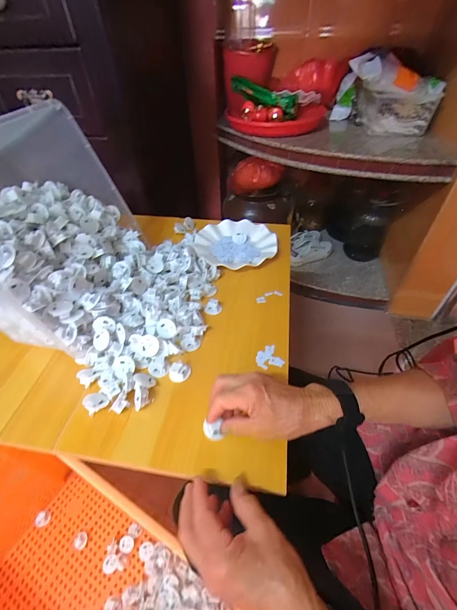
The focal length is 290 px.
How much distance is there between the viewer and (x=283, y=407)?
314 mm

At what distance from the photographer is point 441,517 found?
0.280 metres

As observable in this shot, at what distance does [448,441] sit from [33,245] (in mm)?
607

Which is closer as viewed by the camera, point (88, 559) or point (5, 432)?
point (5, 432)

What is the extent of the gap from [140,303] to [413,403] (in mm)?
419

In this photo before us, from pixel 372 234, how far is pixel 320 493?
110.1cm

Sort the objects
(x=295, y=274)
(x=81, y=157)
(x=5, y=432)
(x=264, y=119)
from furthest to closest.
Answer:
1. (x=295, y=274)
2. (x=264, y=119)
3. (x=81, y=157)
4. (x=5, y=432)

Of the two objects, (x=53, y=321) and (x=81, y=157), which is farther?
(x=81, y=157)

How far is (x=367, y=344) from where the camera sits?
1.147 m

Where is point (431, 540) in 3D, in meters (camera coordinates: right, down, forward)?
(0.206, 0.238, 0.290)

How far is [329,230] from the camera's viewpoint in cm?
146.2

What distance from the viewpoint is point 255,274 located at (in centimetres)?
60.6

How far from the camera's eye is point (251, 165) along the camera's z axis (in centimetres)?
114.2

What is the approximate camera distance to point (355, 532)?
0.366 m

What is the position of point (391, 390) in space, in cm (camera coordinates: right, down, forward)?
(19.0, 9.9, 33.4)

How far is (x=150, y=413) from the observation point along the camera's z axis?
0.399m

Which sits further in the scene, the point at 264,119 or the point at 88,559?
the point at 264,119

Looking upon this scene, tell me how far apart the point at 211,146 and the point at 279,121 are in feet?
1.670

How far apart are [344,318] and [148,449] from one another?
1.029 meters

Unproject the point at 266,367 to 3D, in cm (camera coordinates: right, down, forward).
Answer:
(5.8, 9.7, 44.4)

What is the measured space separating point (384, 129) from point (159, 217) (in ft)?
2.525

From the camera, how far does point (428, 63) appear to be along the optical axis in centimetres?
87.3

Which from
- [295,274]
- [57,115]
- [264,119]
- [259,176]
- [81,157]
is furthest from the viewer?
[295,274]
